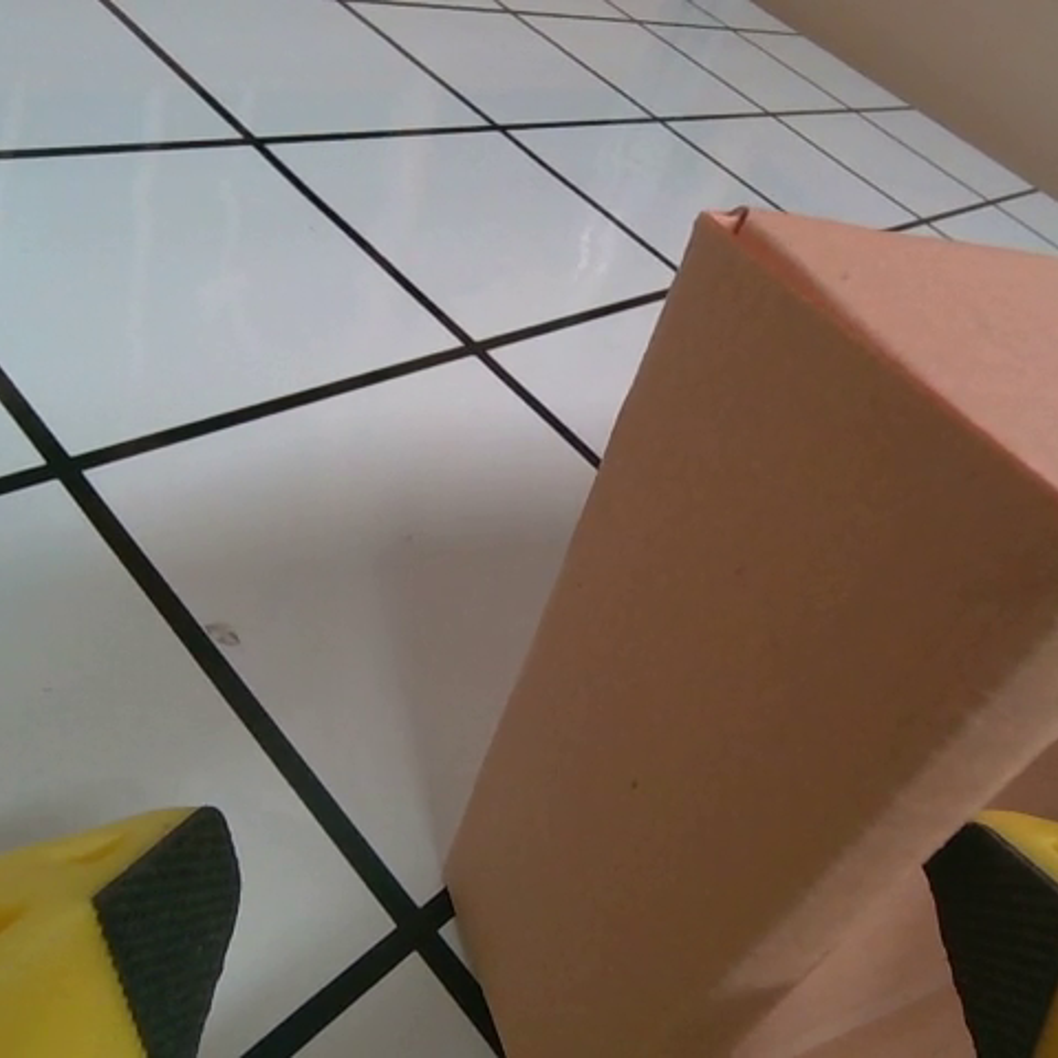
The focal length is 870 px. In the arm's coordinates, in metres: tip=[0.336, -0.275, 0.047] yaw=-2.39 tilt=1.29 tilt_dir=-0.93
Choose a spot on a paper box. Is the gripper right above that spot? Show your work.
Paper box: at (865, 552)
Going straight down, the gripper lands at: (586, 851)
Gap right in the image ≈ -0.001 m
Gap up in the image ≈ -0.005 m (measured in the arm's xy plane; from this camera angle, the point appears above the landing spot)
Image right, in the arm's axes = (cos(yaw), sin(yaw)) = (cos(-2.39), sin(-2.39)) = (-0.731, -0.683)
Image up, in the arm's axes = (-sin(yaw), cos(yaw)) = (0.683, -0.731)
Move = gap right × image right + gap up × image up = -0.001 × (-0.731, -0.683) + (-0.005) × (0.683, -0.731) = (-0.003, 0.004) m
Target = tip + move = (0.336, -0.275) + (-0.003, 0.004) = (0.333, -0.271) m
Length of the move = √((-0.003)² + 0.004²) = 0.005 m
Lined up (within 0.02 m)? 0.005 < 0.02, so yes
